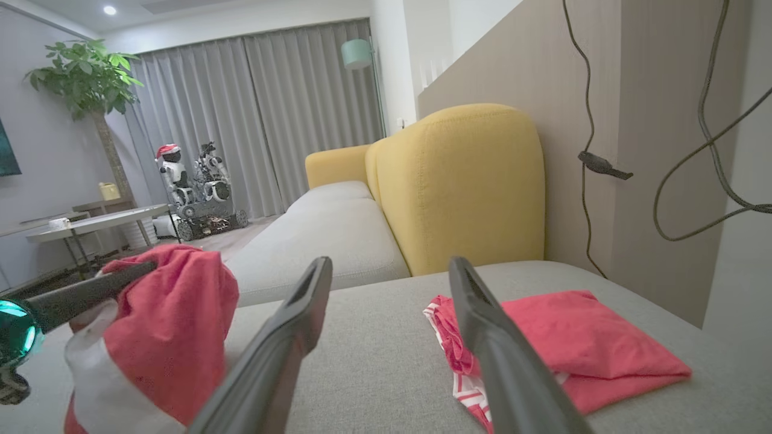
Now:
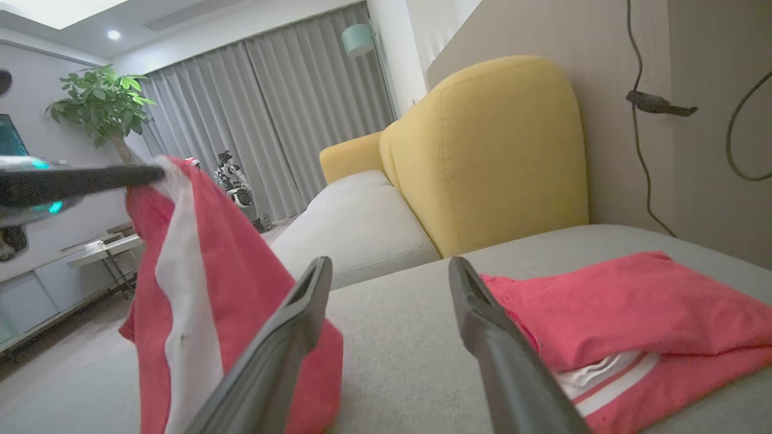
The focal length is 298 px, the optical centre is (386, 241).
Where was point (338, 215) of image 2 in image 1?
[318, 223]
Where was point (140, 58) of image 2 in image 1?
[134, 37]
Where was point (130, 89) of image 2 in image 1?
[119, 67]
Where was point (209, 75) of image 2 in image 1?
[203, 65]
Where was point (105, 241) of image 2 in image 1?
[71, 219]
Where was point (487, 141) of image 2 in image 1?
[460, 176]
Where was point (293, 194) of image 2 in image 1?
[273, 193]
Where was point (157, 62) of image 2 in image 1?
[150, 44]
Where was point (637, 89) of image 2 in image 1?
[587, 150]
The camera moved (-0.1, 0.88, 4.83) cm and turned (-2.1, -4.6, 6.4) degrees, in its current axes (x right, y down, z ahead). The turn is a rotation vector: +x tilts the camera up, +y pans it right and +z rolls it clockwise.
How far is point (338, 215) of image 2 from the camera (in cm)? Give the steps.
Match in image 1: (318, 223)
Lens distortion: small
With the camera's turn undone = (318, 223) rotated by (2.1, 4.6, -6.4) degrees = (340, 219)
Shift in y = 219 − 215 = 4 px, too small to triangulate
Depth by eye ≈ 111.7 cm
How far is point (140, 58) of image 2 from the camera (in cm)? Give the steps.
Match in image 1: (134, 37)
Lens distortion: too large to triangulate
Depth by eye ≈ 325.9 cm
